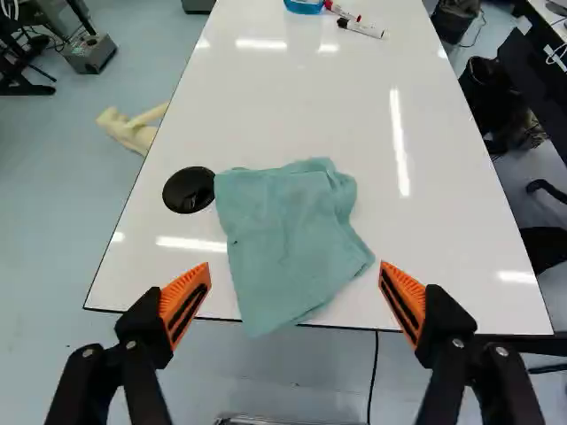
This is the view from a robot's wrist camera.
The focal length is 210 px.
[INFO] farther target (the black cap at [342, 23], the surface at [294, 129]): The black cap at [342, 23]
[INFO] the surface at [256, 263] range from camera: 10 in
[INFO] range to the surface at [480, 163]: 14 in
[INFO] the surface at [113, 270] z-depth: 11 in
